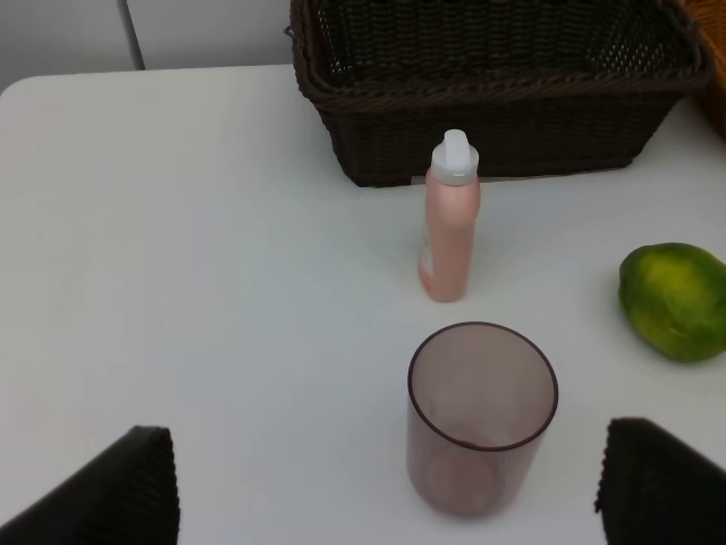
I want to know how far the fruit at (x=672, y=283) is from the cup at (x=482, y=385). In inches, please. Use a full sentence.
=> The distance of the fruit at (x=672, y=283) from the cup at (x=482, y=385) is about 5.5 inches.
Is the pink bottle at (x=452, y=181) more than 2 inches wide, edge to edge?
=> No.
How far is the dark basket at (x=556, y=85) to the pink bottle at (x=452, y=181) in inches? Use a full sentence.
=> A string stretched from the dark basket at (x=556, y=85) to the pink bottle at (x=452, y=181) would measure 4.7 inches.
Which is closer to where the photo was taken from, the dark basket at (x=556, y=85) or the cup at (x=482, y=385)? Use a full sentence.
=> Of the dark basket at (x=556, y=85) and the cup at (x=482, y=385), nearest the camera position is the cup.
